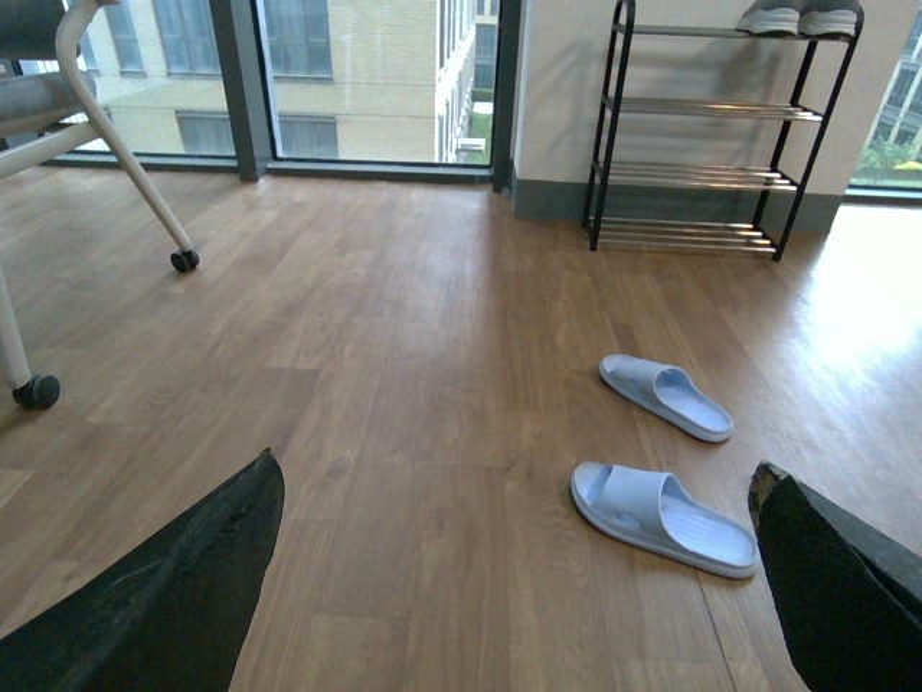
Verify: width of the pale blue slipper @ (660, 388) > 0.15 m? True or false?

False.

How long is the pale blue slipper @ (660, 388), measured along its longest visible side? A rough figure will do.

It comes to about 0.22 m.

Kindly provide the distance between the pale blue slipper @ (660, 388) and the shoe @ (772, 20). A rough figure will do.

Estimated: 0.98 m.

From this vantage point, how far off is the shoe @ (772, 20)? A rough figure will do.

Looks like 1.29 m.

